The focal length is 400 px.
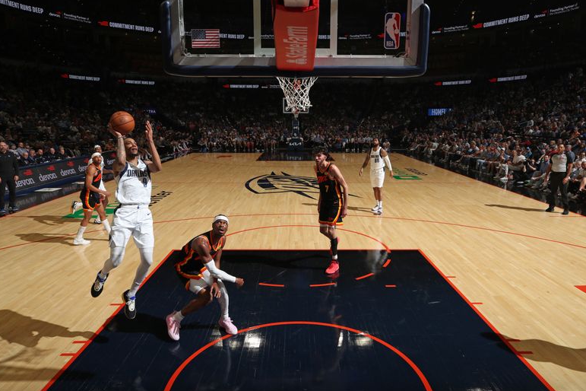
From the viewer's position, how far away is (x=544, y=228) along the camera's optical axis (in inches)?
320

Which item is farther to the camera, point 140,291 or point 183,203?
point 183,203

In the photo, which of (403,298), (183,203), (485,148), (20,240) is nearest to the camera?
(403,298)

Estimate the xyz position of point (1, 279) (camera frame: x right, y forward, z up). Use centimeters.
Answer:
(-404, 561, -116)

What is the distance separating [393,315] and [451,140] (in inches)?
766

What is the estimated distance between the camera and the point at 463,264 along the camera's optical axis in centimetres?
617

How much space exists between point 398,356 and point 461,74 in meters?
35.7

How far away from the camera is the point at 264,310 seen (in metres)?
4.62

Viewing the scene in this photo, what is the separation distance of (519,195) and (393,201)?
3809 millimetres

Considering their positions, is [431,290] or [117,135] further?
[431,290]

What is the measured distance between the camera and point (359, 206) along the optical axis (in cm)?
1029

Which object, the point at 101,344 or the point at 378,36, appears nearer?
the point at 101,344

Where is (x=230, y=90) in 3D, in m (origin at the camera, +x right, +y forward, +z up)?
(-5.82, 37.72, 9.78)

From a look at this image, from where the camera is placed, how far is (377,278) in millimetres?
5607

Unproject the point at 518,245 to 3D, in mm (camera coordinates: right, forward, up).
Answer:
(3986, 7083, -878)

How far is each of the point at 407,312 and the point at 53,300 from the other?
4.26 metres

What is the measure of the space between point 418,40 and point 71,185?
11.6m

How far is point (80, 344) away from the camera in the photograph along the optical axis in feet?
13.0

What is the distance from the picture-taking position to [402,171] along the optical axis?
17124 mm

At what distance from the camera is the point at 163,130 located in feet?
99.7

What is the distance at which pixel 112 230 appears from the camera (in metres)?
4.02

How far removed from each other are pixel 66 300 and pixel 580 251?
7.82 meters

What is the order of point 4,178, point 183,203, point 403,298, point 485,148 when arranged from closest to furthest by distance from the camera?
point 403,298, point 4,178, point 183,203, point 485,148
